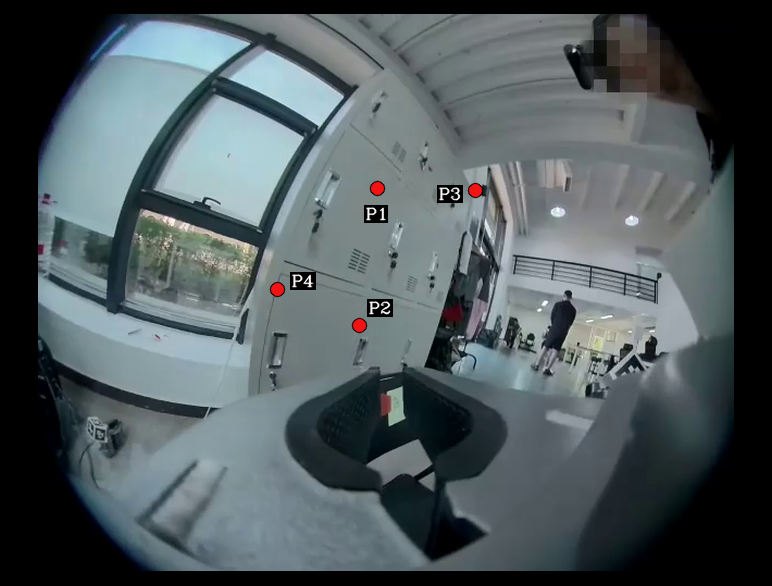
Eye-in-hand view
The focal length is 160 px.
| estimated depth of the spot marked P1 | 48.2 cm |
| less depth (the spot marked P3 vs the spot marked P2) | the spot marked P2 |
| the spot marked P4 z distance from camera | 34.5 cm |
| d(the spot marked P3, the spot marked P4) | 286.8 cm |
